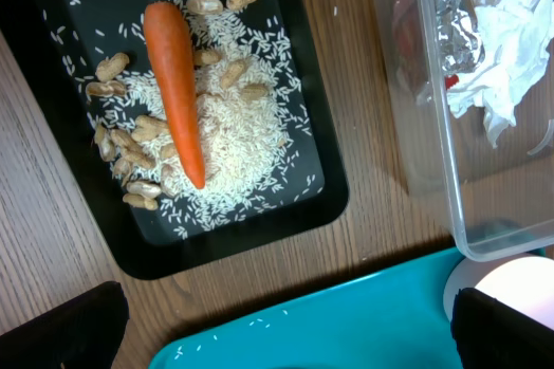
How far is the carrot beyond where the jaws currently end, along the gripper axis?
(A) 7.0 inches
(B) 2.4 inches
(C) 4.9 inches
(D) 3.4 inches
=> A
The black tray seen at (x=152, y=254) within 13 inches of the fingers' ends?
(A) Yes
(B) No
=> A
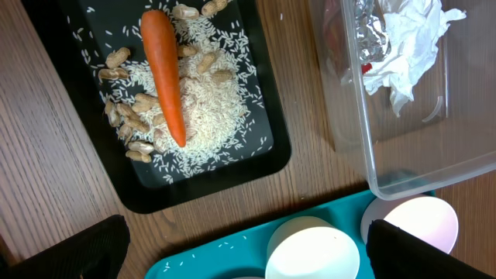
How far is the carrot beyond where the jaws currently end, along the gripper axis?
(A) 7.0 inches
(B) 11.9 inches
(C) 20.4 inches
(D) 34.8 inches
=> A
The black tray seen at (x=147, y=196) within 5.9 inches of the fingers' ends?
(A) No
(B) Yes
=> A
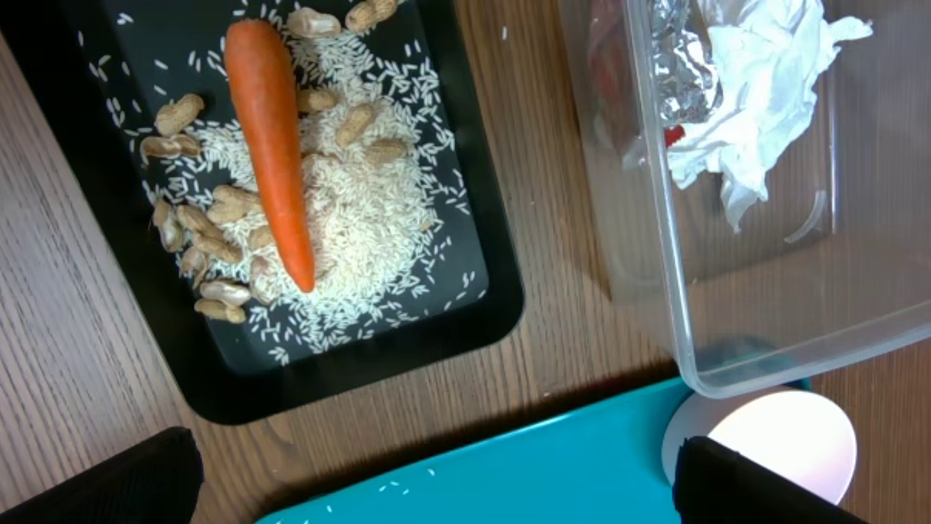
How far is the black tray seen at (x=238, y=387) beyond where the jaws currently end, along the gripper axis?
(A) 6.4 inches
(B) 3.7 inches
=> A
The carrot within 20 inches of the fingers' ends?
(A) Yes
(B) No
=> A
